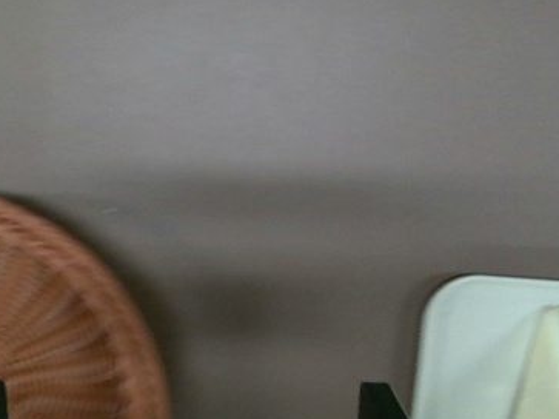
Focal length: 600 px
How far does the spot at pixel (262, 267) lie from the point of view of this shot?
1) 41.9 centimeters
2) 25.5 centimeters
1
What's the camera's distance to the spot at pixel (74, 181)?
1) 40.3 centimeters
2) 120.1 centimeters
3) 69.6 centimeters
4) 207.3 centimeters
1
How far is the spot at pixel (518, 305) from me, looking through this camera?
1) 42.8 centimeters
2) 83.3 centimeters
1
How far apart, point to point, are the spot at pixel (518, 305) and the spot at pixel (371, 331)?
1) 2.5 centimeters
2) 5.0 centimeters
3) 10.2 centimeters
3
